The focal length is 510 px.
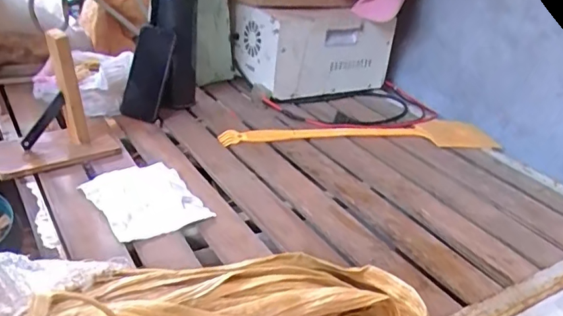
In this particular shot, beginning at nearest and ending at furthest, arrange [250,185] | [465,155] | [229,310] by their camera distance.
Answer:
[229,310] → [250,185] → [465,155]

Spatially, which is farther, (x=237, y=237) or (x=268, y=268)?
(x=237, y=237)

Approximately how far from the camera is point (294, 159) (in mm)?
839

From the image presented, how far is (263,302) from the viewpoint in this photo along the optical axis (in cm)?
49.4

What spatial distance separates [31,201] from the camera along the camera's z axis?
64.9 centimetres

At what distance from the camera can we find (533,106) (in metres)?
0.96

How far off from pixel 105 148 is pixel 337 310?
17.97 inches

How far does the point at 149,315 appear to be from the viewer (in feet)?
1.54

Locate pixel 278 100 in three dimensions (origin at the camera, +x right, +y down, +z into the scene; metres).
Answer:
(-0.006, -0.117, 1.026)

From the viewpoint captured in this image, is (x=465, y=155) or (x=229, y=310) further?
(x=465, y=155)

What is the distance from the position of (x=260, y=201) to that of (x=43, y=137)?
33.2cm

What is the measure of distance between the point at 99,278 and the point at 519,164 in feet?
2.43

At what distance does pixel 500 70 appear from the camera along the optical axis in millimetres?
1011

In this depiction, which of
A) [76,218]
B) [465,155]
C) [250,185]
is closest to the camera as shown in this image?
[76,218]

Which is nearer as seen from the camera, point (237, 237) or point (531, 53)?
point (237, 237)

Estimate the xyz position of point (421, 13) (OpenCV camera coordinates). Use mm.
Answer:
(314, -325, 1140)

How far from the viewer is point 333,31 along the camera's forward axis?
3.367 ft

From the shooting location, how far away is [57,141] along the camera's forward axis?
76.2 centimetres

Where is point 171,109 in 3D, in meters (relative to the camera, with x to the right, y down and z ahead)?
(-0.201, -0.089, 0.930)

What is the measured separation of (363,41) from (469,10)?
8.70 inches

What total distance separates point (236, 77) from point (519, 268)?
75.5 cm

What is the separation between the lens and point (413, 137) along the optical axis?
95.9cm

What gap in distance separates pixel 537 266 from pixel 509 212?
13.1cm
